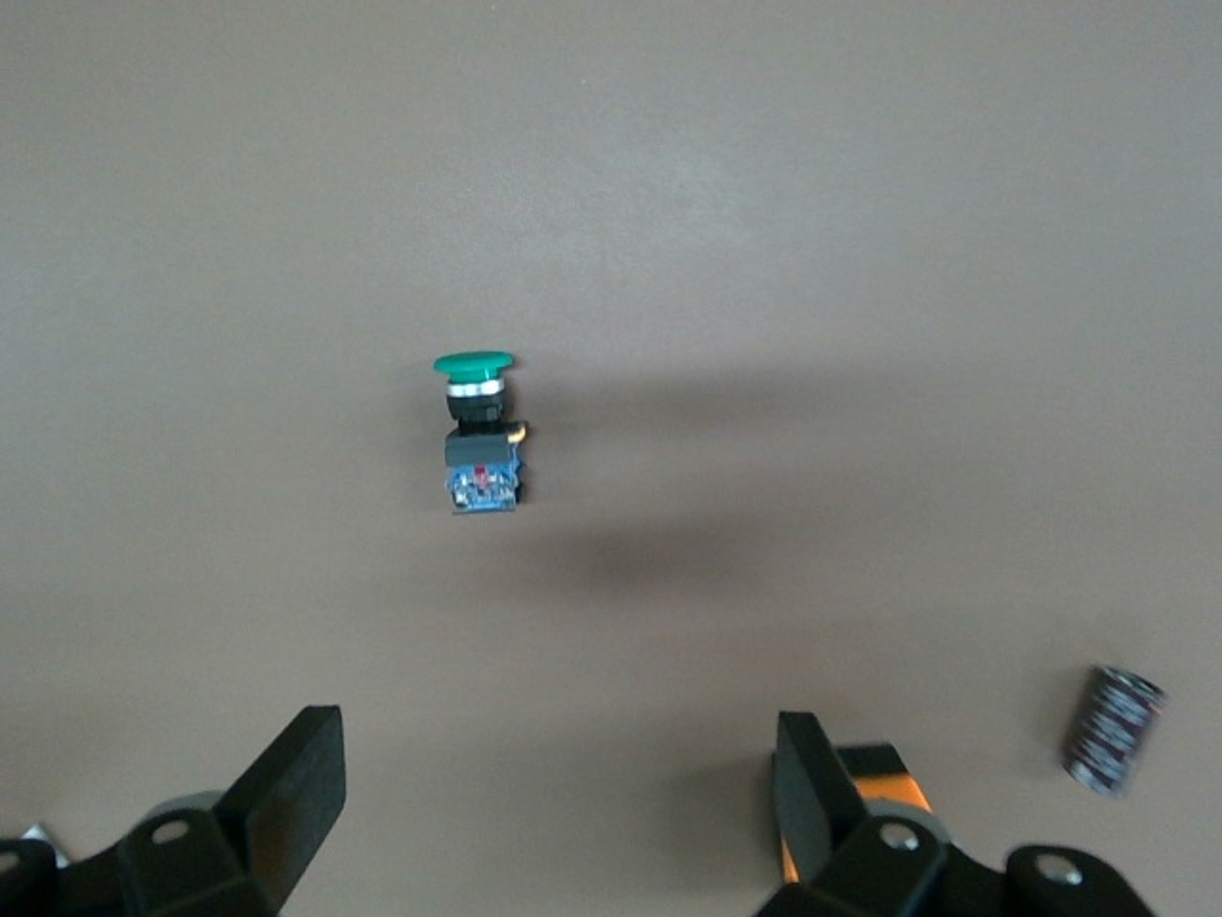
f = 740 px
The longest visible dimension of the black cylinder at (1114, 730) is 6.6 cm.
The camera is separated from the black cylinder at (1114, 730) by 39.0 cm.
